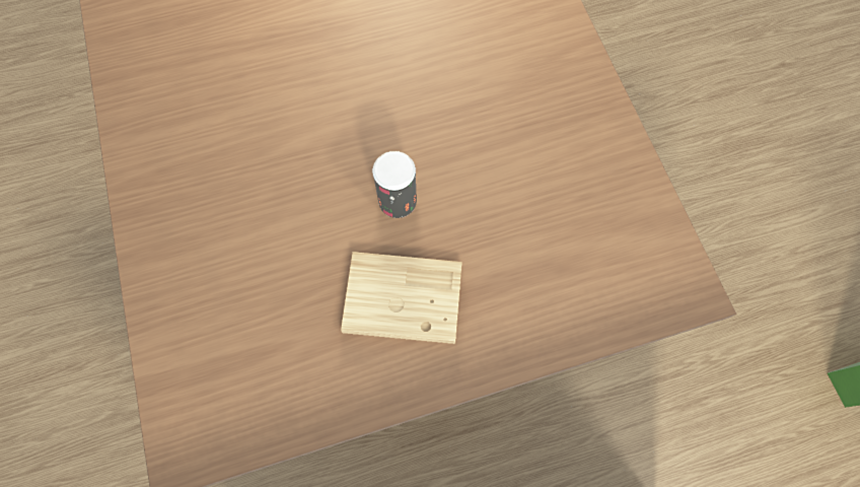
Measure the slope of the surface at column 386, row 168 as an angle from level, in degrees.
0
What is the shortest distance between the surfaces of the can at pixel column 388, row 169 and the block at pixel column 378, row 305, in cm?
7
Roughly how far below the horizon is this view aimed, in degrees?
70
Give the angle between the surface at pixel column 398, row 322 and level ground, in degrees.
0
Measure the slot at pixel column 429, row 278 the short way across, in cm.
3
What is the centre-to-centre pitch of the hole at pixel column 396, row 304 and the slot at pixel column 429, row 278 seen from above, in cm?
7
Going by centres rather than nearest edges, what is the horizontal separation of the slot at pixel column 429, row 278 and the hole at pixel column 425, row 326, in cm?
8
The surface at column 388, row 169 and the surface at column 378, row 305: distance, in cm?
22
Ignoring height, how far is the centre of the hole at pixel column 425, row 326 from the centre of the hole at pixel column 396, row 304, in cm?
6
